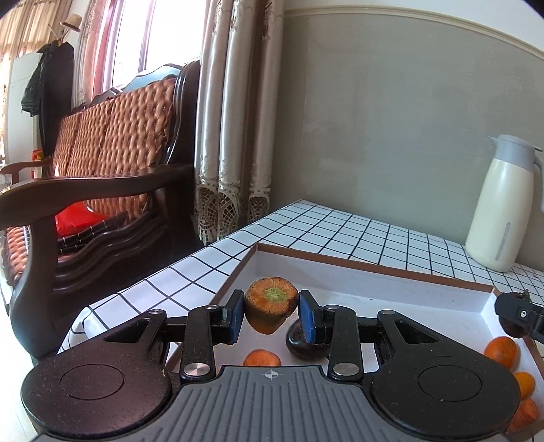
From the lens, the surface at (343,364) is about 63 millimetres away.
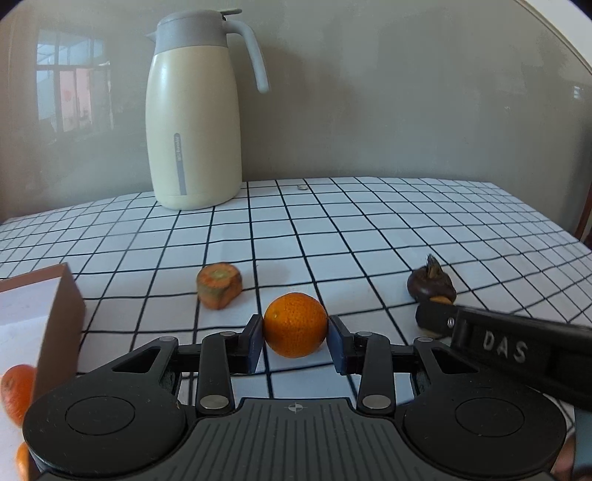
From the lens, the surface at (283,24) is about 320 millimetres away.
